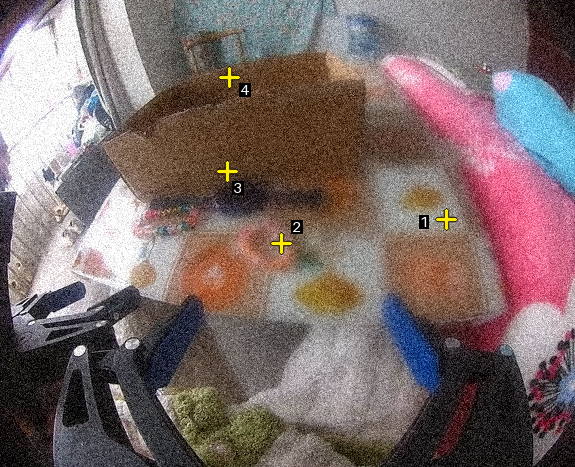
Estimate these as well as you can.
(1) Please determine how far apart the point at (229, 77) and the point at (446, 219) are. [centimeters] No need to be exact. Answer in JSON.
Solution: {"value_cm": 39}
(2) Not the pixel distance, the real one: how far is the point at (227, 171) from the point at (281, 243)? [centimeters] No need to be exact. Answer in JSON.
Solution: {"value_cm": 10}
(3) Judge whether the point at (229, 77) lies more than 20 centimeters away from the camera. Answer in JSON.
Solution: {"value": true}
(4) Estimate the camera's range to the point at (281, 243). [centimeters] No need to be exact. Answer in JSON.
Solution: {"value_cm": 19}
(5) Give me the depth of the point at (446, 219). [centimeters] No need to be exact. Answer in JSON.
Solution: {"value_cm": 18}
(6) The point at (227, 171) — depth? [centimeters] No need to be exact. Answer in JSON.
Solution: {"value_cm": 22}
